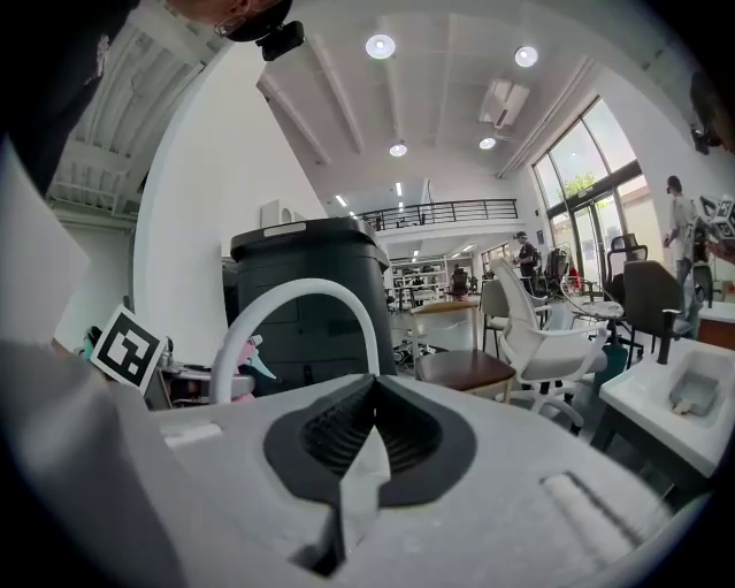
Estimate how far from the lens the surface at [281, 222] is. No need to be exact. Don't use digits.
six feet
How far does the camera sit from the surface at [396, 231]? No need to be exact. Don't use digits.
eighteen feet
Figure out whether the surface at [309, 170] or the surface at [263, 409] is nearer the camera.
the surface at [263, 409]
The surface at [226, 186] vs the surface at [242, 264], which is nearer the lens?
the surface at [242, 264]
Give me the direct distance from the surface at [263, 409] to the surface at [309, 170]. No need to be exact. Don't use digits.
twenty-three feet
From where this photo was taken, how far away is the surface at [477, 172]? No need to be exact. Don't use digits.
fifteen feet
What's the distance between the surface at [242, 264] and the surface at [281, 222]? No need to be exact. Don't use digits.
five feet
